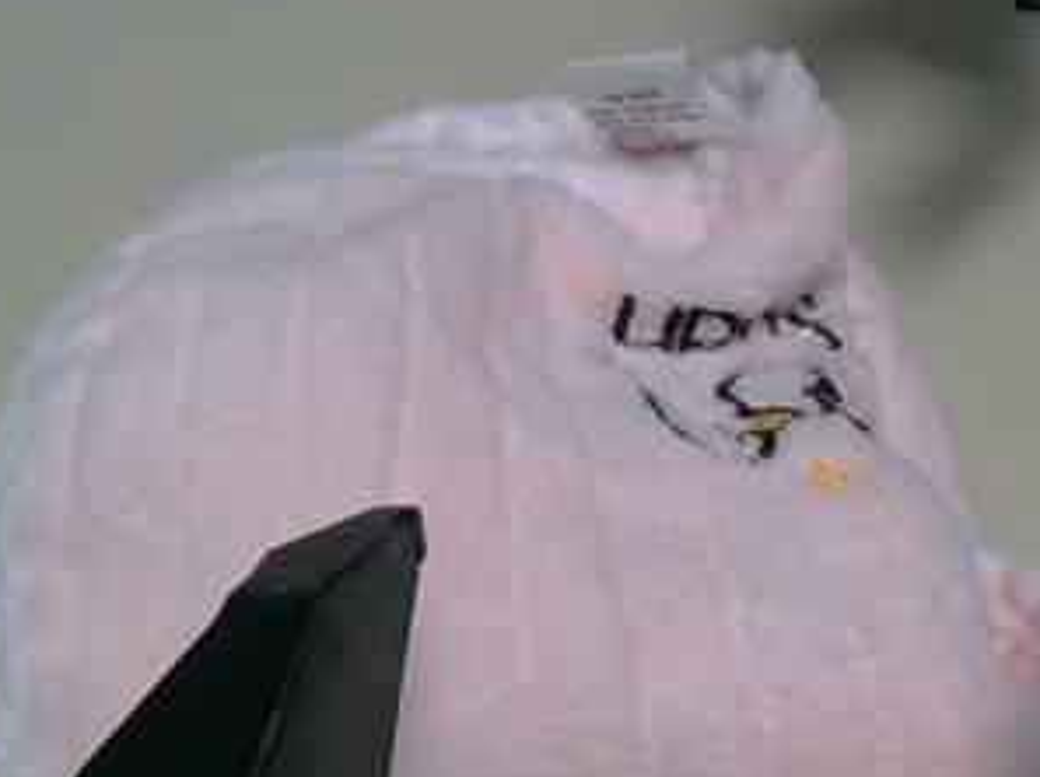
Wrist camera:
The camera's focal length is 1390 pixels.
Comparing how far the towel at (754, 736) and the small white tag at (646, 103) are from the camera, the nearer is the towel.
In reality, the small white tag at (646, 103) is 2.2cm wide.
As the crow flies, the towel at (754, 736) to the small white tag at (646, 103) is 12.6cm.
